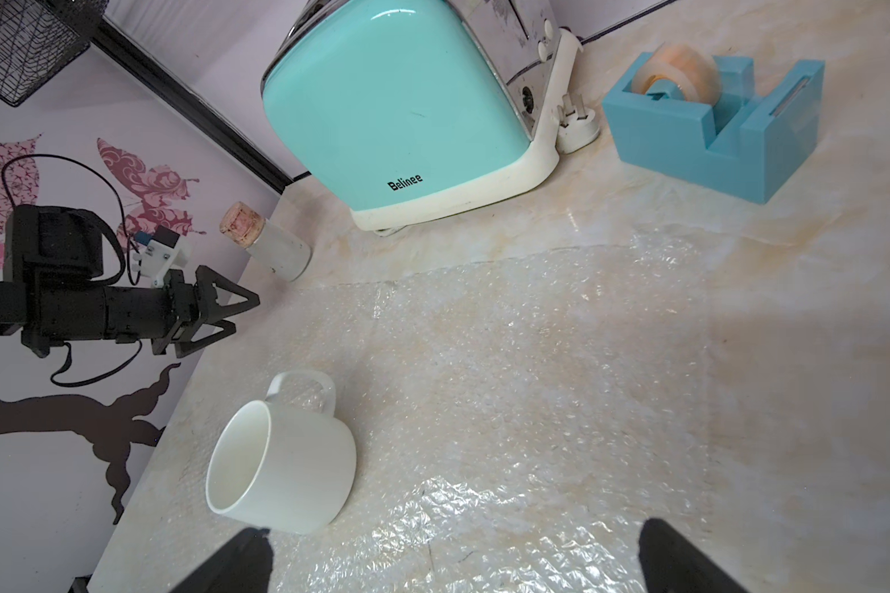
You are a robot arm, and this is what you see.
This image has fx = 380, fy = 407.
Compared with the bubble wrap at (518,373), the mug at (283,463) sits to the left in the photo.
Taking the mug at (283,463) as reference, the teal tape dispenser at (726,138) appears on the right side in the photo.
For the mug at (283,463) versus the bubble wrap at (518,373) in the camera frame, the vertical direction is down.
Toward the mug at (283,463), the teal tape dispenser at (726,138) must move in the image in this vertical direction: down.
